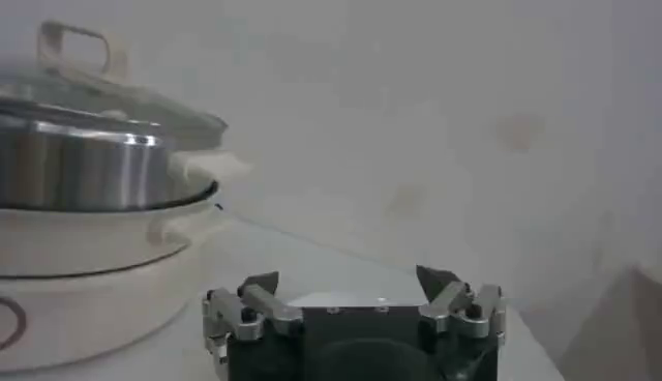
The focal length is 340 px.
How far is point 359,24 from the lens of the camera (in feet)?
1.970

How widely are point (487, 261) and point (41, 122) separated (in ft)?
2.201

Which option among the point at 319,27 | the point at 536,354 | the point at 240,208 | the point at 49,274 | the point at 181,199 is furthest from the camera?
the point at 240,208

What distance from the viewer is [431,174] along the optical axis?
2.066 feet

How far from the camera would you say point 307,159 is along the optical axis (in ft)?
2.178

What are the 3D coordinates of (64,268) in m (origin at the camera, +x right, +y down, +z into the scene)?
(-0.208, 0.057, 0.258)

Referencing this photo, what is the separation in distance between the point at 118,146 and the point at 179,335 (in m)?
0.218

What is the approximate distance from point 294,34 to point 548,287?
0.677 meters

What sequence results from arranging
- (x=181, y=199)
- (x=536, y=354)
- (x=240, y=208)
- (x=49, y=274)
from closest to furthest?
(x=49, y=274) → (x=181, y=199) → (x=536, y=354) → (x=240, y=208)

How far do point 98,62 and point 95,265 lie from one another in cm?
62.9

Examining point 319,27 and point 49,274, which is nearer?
point 49,274

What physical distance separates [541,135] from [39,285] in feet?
2.290

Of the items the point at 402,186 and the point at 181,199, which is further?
the point at 402,186

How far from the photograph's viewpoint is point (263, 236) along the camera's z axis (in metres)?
0.654

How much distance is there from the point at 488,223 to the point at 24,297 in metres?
0.648

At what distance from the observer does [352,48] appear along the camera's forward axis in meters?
0.610

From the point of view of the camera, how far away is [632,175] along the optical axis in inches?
22.76

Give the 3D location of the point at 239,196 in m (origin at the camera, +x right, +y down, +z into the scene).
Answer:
(-0.195, 0.002, 0.701)

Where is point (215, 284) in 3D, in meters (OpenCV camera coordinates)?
(-0.164, 0.124, 0.469)

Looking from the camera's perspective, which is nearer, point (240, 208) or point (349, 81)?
point (349, 81)

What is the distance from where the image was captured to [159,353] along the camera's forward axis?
0.331 meters

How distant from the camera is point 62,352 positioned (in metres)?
0.283

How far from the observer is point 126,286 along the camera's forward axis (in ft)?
0.978
